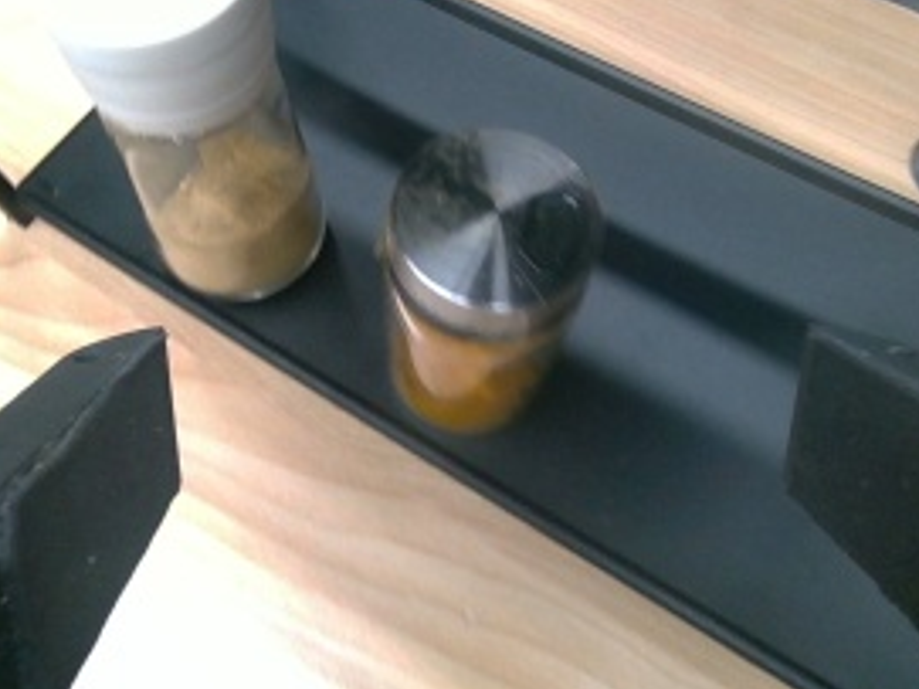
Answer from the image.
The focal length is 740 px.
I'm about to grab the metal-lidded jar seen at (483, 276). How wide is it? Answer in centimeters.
Probably around 5.3 cm.
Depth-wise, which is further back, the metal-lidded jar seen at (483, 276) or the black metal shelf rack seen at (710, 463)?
That would be the black metal shelf rack.
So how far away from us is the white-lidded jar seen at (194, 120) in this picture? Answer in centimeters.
I'd say 21.0 cm.
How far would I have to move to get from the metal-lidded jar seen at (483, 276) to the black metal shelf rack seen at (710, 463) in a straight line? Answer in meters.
My estimate is 0.151 m.
